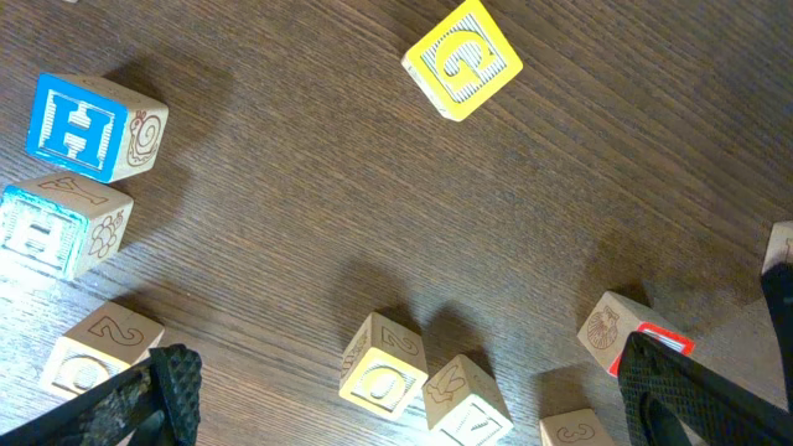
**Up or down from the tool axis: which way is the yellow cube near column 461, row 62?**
up

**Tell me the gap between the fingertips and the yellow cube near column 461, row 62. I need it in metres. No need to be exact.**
0.10 m

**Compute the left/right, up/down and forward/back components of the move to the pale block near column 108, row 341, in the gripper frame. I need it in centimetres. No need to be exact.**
left 12 cm, down 5 cm, forward 6 cm

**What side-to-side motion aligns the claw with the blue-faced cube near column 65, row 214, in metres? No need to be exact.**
left 0.12 m

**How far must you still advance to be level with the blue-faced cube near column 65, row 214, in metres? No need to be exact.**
0.06 m

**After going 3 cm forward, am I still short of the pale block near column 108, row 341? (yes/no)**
yes

